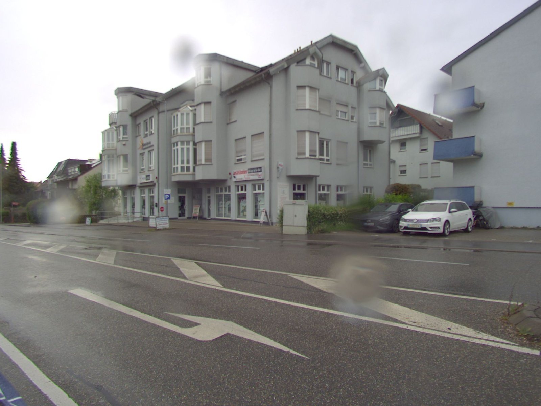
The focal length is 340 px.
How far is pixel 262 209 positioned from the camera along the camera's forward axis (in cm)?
2261

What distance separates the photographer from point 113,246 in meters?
13.7

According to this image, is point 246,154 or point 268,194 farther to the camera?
point 246,154

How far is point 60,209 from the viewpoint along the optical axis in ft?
136

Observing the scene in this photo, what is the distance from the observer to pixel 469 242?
40.0 feet

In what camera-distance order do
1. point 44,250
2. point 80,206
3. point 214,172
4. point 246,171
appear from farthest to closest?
point 80,206 → point 214,172 → point 246,171 → point 44,250

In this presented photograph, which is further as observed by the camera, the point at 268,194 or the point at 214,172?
the point at 214,172

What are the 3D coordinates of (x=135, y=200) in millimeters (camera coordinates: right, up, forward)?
(-12928, 238, 31727)

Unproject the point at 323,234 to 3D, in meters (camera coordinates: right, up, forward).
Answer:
(2.43, -1.41, 15.89)

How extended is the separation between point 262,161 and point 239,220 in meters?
4.80

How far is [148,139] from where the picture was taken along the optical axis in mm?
29159

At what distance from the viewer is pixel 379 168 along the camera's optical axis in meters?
28.9

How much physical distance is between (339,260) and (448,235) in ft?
23.8

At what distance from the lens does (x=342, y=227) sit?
17.4 m

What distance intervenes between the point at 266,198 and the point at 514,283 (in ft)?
46.1

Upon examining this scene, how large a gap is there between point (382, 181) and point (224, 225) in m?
14.3

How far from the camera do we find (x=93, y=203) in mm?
38050

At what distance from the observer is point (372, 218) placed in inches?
628

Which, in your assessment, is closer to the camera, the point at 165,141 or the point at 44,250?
the point at 44,250

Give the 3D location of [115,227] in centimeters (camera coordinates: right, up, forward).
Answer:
(-1239, -193, 2640)

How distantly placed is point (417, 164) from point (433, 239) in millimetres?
27711

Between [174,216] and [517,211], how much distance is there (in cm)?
2302

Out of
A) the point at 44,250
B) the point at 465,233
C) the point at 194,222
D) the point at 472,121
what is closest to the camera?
the point at 44,250
